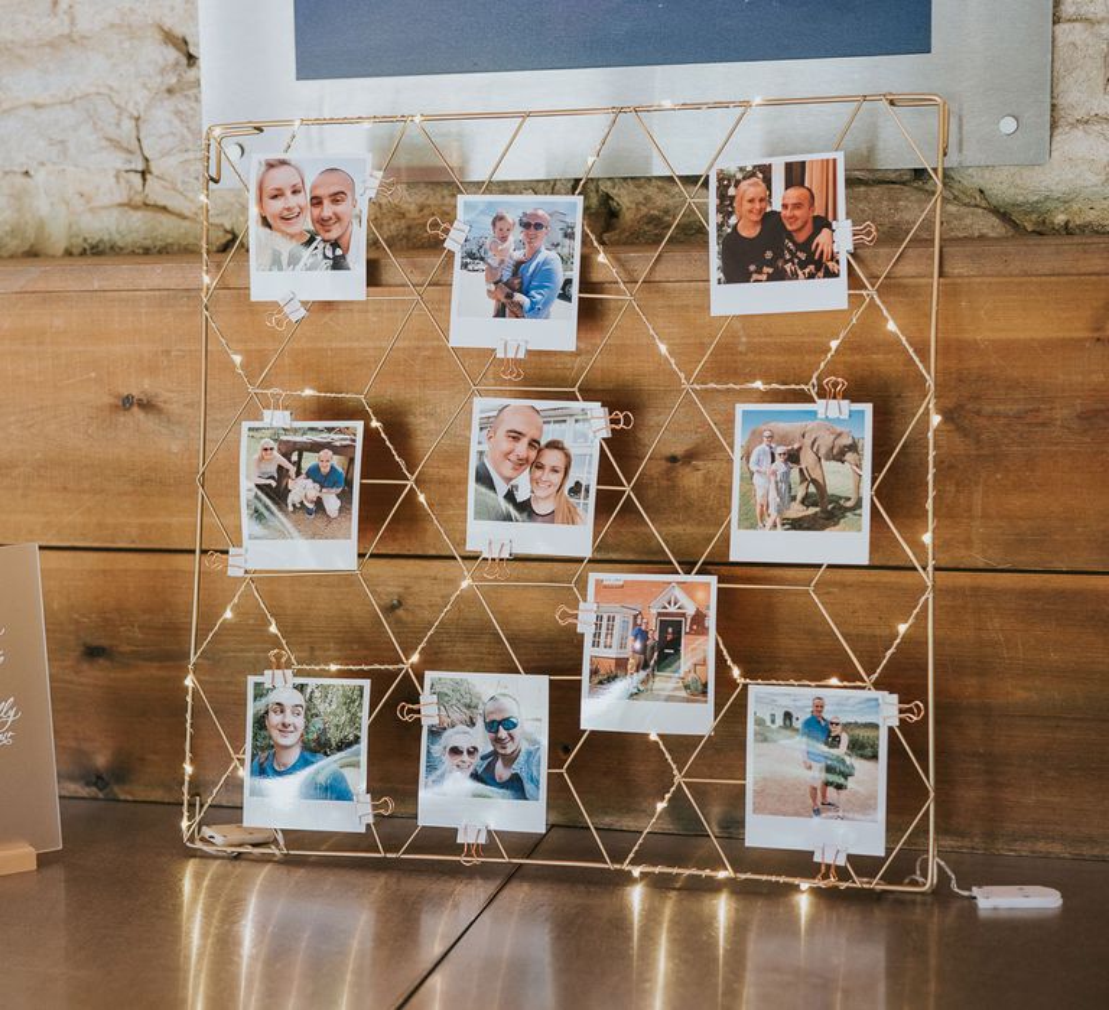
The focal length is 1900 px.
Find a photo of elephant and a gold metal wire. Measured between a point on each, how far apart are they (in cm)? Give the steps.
Photo of elephant: pixel (800, 485), depth ≈ 127.8 cm
Gold metal wire: pixel (621, 486), depth ≈ 134.4 cm
Difference across the image ≈ 11.8 cm
Depth difference = 134.4 - 127.8 = 6.6 cm
Straight-line distance = sqrt(difference across the image^2 + depth difference^2) = sqrt(11.8^2 + 6.6^2) = 13.5 cm
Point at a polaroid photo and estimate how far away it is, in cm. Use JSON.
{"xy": [816, 768], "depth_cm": 127.1}
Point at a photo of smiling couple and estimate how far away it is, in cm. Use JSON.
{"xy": [533, 473], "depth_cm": 130.9}
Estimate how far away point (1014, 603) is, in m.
1.307
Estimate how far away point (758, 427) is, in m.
1.288
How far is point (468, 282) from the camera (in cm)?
132.1
